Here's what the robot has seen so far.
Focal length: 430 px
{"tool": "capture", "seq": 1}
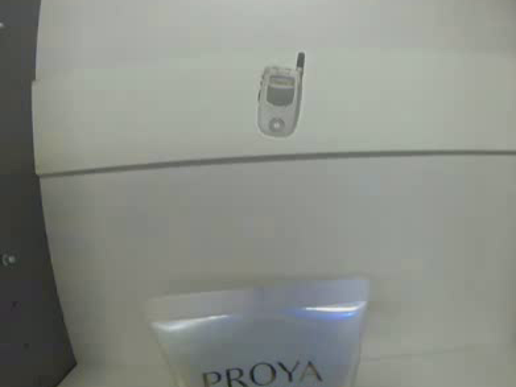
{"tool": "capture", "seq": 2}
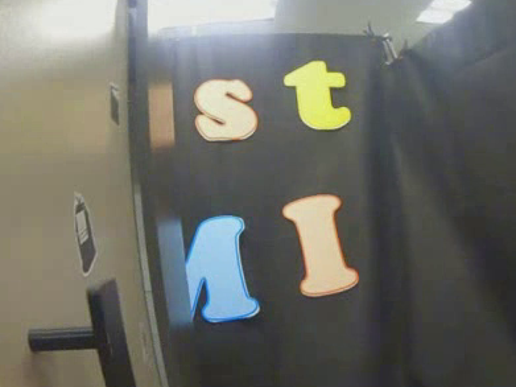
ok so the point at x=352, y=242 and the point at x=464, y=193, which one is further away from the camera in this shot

The point at x=352, y=242

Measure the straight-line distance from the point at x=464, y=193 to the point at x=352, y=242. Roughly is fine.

38 cm

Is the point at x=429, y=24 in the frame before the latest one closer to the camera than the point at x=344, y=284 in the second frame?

Yes

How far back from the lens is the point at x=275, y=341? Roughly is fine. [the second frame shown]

118 cm

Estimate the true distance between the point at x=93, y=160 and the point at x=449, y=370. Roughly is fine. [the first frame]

28 cm

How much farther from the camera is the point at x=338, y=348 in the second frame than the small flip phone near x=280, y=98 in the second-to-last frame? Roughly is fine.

93 cm

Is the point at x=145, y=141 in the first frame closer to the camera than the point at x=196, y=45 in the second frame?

Yes

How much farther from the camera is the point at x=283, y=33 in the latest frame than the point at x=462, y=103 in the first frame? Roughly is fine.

124 cm

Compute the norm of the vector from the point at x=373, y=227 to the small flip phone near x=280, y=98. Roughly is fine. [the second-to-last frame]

11 cm

